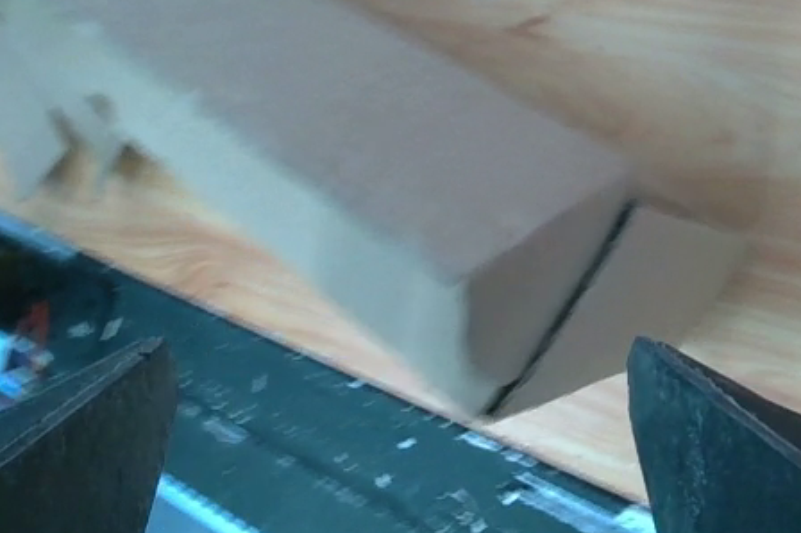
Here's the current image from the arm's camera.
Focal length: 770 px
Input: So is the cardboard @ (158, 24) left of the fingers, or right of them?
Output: left
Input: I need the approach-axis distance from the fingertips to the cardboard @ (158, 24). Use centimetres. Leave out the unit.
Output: 11.7
